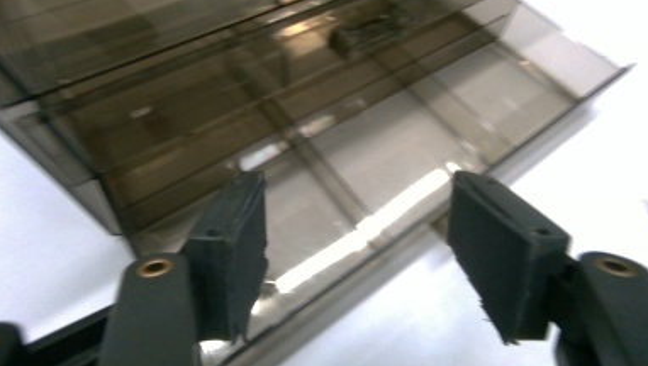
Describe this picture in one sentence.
Two black gripper fingers are in front of a see-through, smoky brown container on a white surface.

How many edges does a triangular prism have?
nine edges

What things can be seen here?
black gripper fingers, see-through brownish container, white surface

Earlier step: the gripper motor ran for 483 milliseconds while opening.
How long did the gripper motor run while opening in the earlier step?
It ran for 483 milliseconds.

Which sits closer to the camera, pixel (143, 255) or pixel (530, 285), in this frame?
pixel (530, 285)

Can you tell how far pixel (479, 29) is from the camera?
roughly 20.2 cm

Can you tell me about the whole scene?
A see-through container with a brownish tint and dark edges stretches across the view on a bright white surface. Light reflects off it in bright streaks, and a small dark object shows near the top. Black gripper fingers reach in from the lower left and lower right.

I'm trying to tell which is farther from the camera, the open drawer seen at (401, 153) or pixel (480, 34).
pixel (480, 34)

Say the depth of pixel (621, 44).
roughly 23.2 cm

